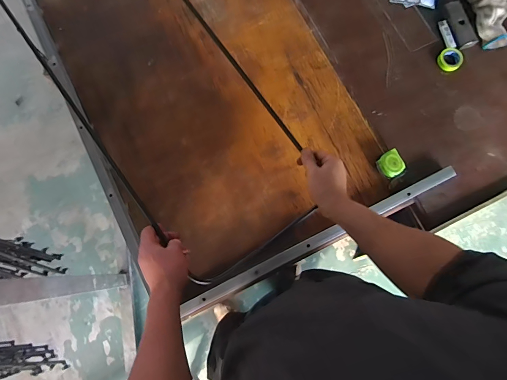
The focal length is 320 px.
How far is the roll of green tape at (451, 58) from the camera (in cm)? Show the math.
Edge pixels: (436, 60), (463, 60)
True size: about 6.9 cm
Size in pixels = 463 - 436 = 27 px
Depth = focal length * true size / size in pixels = 320 * 6.9 / 27 = 81.8 cm
